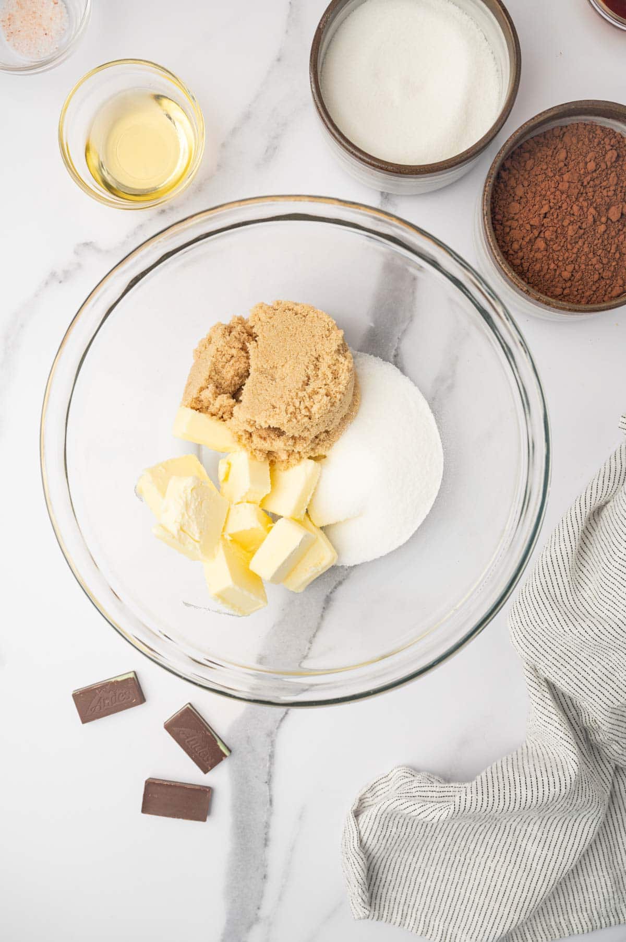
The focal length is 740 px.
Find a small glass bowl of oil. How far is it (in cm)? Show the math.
Location: (132, 134)
Endpoints: (101, 65), (160, 202)
Size in pixels = sqrt((160 - 101)^2 + (202 - 65)^2) = 149 px
True size: about 8.1 cm
Depth = focal length * true size / size in pixels = 740 * 8.1 / 149 = 40.2 cm
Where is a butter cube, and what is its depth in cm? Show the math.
Location: (235, 580)
Endpoints: (217, 548), (252, 611)
Size in pixels = sqrt((252 - 217)^2 + (611 - 548)^2) = 72 px
True size: about 3.5 cm
Depth = focal length * true size / size in pixels = 740 * 3.5 / 72 = 36.0 cm
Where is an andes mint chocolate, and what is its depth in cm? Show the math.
Location: (108, 697)
Endpoints: (76, 707), (139, 687)
Size in pixels = sqrt((139 - 76)^2 + (707 - 687)^2) = 66 px
True size: about 3.7 cm
Depth = focal length * true size / size in pixels = 740 * 3.7 / 66 = 41.5 cm
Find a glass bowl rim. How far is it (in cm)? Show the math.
Location: (529, 537)
Endpoints: (231, 201), (382, 692)
Size in pixels = sqrt((382 - 231)^2 + (692 - 201)^2) = 514 px
True size: about 26.3 cm
Depth = focal length * true size / size in pixels = 740 * 26.3 / 514 = 37.9 cm
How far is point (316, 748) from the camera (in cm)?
41.1
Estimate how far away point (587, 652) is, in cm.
36.9
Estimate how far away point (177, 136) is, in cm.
40.3
